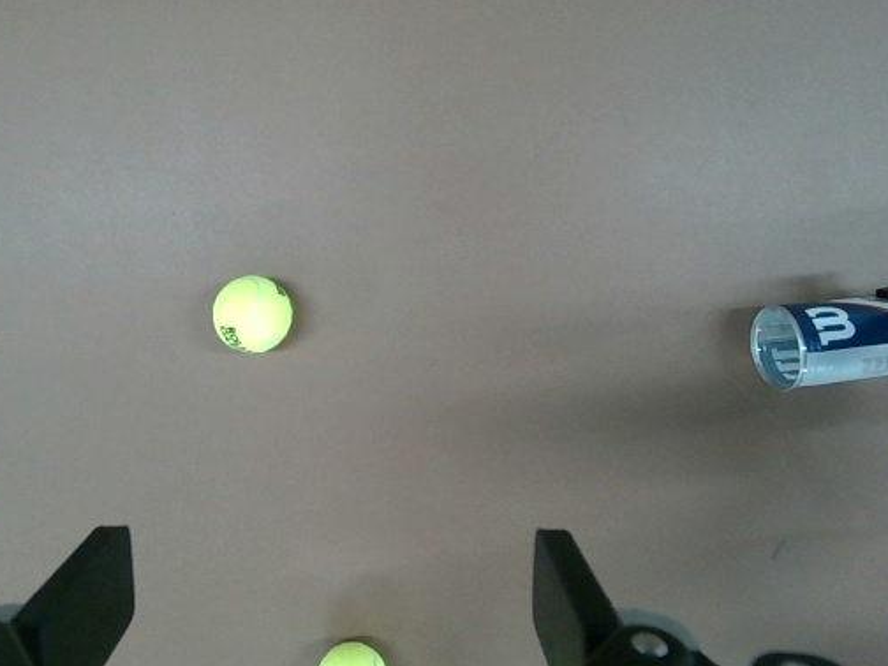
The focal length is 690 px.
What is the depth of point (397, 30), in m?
0.610
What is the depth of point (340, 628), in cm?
66.3
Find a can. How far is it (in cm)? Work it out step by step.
Position in the image: (850, 339)
Edges: (838, 299), (847, 380)
Apparent span = √((847 − 838)² + (380 − 299)²) = 81 px
Real span ≈ 6.9 cm
Distance from the camera = focal length × real span ÷ apparent span = 690 × 6.9 ÷ 81 = 58.8 cm
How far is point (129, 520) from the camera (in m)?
0.654
